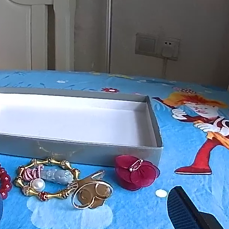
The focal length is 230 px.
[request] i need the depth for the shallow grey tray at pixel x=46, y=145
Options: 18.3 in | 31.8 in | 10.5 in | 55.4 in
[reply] 10.5 in
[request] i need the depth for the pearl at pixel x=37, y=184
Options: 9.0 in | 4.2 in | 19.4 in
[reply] 9.0 in
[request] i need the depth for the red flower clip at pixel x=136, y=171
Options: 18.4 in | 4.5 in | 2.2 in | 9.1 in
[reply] 9.1 in
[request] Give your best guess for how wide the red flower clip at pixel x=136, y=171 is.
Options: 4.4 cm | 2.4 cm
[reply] 4.4 cm
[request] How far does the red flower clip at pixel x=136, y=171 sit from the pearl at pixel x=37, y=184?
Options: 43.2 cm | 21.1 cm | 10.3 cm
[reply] 10.3 cm
